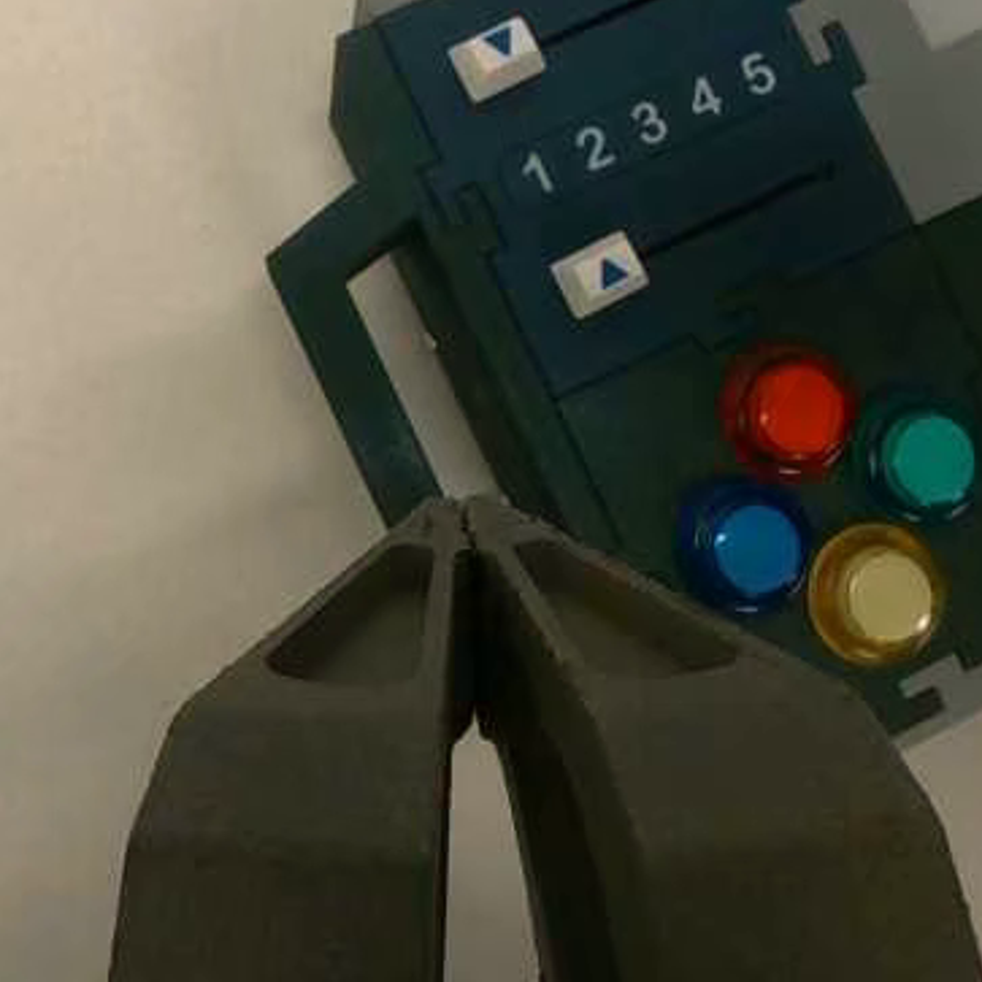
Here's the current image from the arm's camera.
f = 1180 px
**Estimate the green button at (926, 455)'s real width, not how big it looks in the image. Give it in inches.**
0.9 inches

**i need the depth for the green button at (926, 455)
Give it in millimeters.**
270 millimeters

